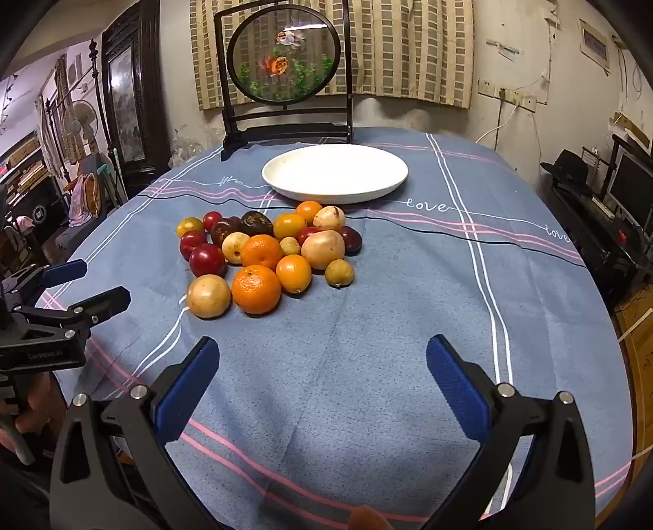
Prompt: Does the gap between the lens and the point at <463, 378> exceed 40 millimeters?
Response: Yes.

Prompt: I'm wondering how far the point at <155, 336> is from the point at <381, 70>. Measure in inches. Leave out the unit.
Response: 47.6

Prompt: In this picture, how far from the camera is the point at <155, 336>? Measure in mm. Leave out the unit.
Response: 206

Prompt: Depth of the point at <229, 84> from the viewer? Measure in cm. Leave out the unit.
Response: 100.9

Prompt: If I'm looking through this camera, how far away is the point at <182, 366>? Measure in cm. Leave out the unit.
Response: 7.7

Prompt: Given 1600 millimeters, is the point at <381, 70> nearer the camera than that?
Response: Yes.

